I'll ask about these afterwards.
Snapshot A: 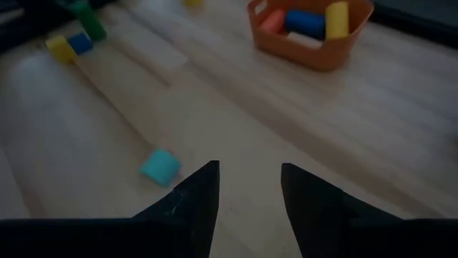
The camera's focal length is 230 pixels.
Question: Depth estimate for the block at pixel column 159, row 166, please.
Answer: It's about 0.245 m away.

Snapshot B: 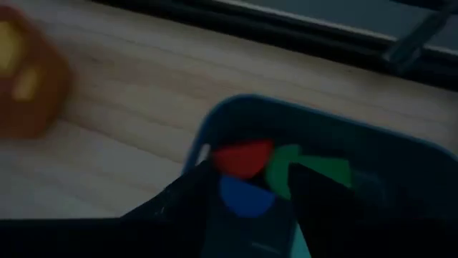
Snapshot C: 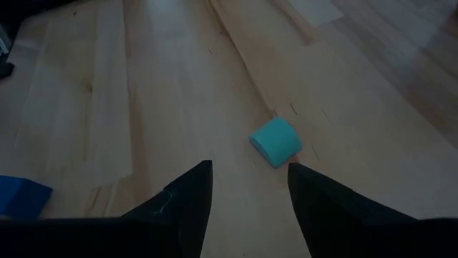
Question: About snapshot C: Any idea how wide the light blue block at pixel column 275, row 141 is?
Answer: Looks like 0.033 m.

